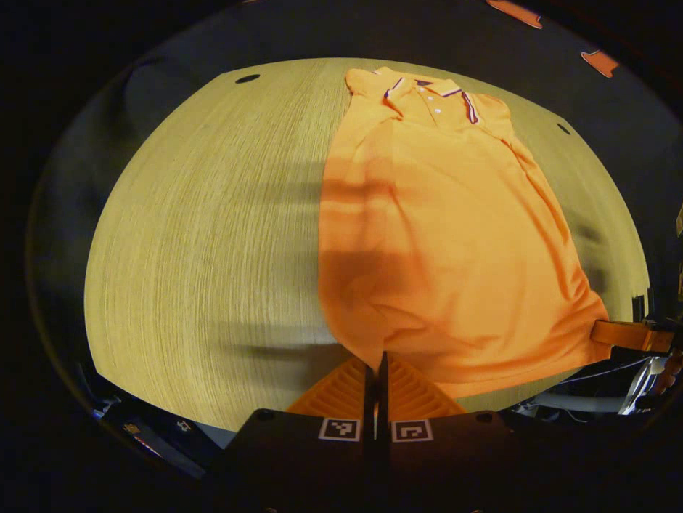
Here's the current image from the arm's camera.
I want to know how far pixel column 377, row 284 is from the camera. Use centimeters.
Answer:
Around 17.1 centimeters
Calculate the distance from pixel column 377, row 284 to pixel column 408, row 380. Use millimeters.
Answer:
Around 85 millimeters
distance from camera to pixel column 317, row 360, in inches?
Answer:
Around 6.2 inches
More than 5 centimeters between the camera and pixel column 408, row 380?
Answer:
Yes
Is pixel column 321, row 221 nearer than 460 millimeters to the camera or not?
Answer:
Yes
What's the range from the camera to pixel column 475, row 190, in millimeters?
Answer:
Around 209 millimeters
